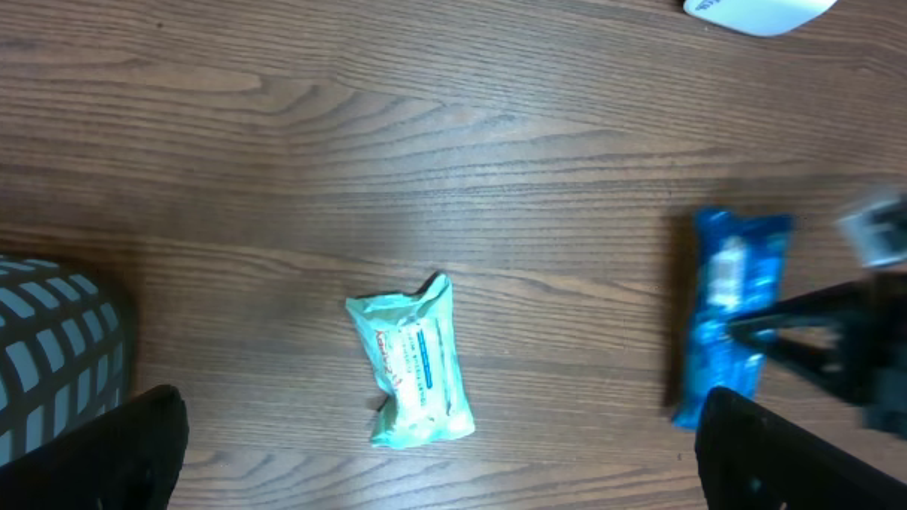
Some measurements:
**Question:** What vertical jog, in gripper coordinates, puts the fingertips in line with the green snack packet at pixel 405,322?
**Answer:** 5 inches down

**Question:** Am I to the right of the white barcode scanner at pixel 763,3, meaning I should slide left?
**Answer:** No

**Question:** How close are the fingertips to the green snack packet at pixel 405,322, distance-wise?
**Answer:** Approx. 10 inches

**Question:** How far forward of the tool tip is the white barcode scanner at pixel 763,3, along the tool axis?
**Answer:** Approx. 12 inches

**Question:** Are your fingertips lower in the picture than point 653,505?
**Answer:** No

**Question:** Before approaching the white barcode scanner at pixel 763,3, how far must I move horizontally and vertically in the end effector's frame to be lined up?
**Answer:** 9 inches to the right, 3 inches up

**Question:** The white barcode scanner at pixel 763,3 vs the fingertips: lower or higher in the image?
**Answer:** Higher

